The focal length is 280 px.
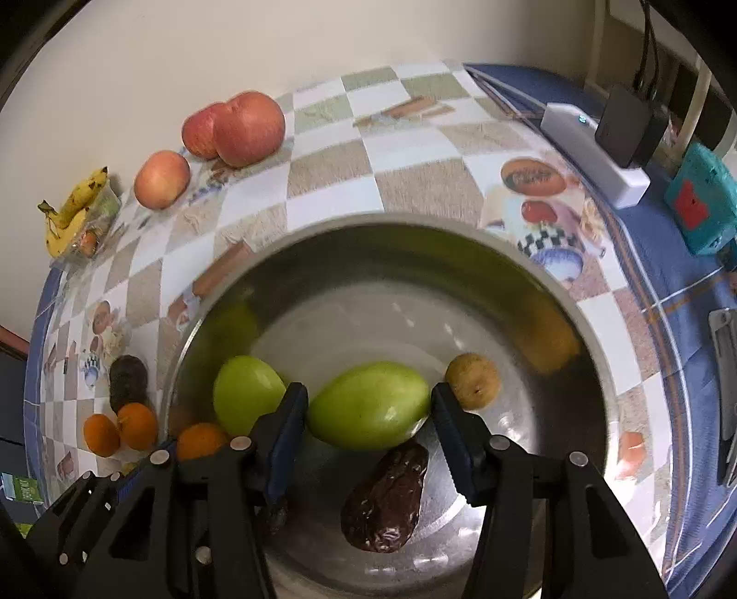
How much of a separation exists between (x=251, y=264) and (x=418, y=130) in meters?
0.180

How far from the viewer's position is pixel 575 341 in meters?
0.103

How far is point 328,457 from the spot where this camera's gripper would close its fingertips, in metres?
0.043

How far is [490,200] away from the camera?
6.32 inches

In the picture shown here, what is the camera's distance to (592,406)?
0.092 metres

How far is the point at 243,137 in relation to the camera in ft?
0.659

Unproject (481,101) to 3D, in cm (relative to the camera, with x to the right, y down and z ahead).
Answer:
(12.2, -23.0, 21.9)

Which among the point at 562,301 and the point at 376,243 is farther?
the point at 376,243

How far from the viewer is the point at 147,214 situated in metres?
0.268

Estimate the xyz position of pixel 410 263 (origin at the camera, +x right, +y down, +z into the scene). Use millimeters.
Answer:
(23, -29, 149)

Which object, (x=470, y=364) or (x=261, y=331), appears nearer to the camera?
(x=470, y=364)

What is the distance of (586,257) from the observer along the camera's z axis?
0.139 m

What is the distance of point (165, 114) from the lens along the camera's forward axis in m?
0.256

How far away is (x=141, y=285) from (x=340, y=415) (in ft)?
0.810

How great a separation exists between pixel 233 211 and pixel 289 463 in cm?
20.4

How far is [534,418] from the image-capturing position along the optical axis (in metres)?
0.118

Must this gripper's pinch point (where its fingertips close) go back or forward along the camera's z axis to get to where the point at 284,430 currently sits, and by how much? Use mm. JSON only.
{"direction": "back", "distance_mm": 40}

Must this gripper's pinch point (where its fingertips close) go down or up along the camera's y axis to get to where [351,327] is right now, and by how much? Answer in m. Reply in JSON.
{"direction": "up", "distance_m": 0.030}

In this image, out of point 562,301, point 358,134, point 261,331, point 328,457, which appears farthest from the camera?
point 358,134

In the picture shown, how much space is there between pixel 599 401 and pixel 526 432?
0.042 metres

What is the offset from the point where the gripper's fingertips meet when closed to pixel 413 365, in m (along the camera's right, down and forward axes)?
(0.023, -0.012, 0.014)

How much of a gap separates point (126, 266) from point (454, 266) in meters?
0.334

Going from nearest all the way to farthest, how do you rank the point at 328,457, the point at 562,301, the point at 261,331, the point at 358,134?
the point at 562,301 < the point at 328,457 < the point at 261,331 < the point at 358,134

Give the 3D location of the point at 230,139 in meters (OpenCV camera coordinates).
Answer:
(-0.126, -0.163, 0.201)

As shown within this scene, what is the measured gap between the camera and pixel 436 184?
0.172m

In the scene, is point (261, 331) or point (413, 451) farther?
point (261, 331)

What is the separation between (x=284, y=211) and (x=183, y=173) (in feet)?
0.602
